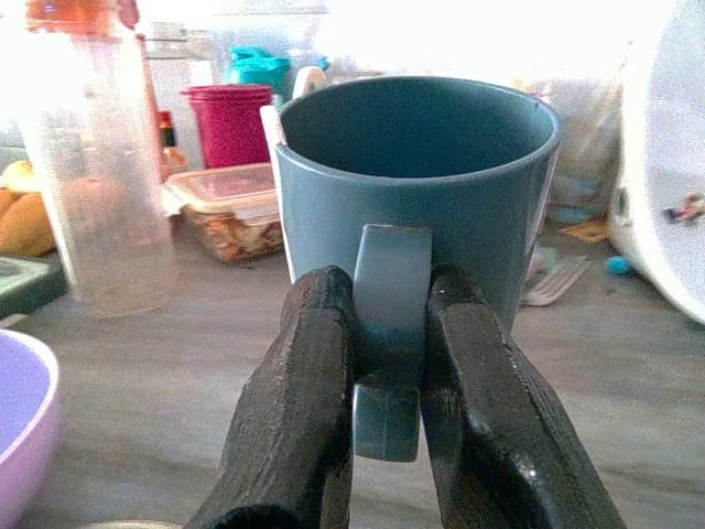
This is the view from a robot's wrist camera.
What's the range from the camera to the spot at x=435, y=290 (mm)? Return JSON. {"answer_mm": 84}
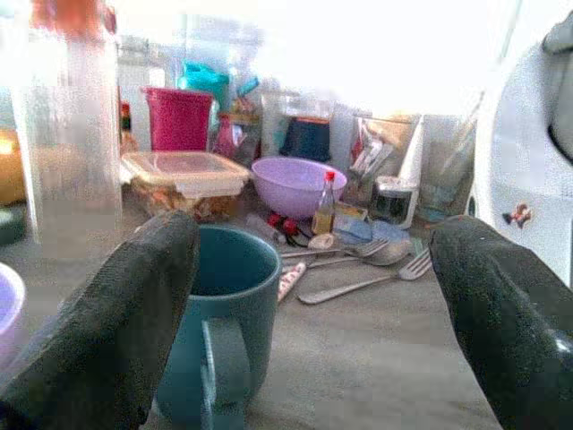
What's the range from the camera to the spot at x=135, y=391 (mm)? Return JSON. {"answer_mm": 65}
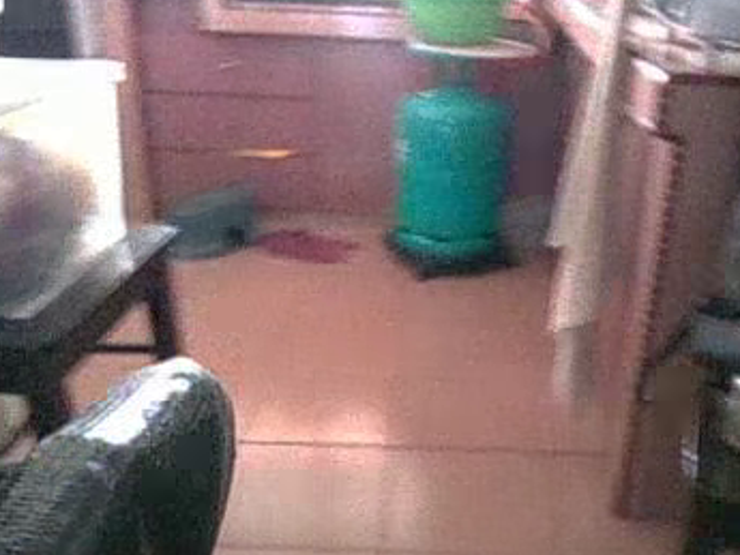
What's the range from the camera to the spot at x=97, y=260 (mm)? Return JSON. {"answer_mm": 1165}
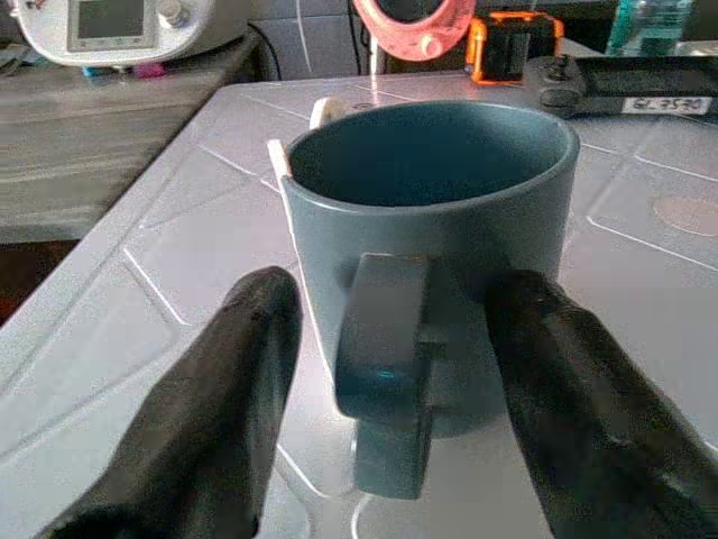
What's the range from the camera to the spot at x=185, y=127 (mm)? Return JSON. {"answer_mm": 451}
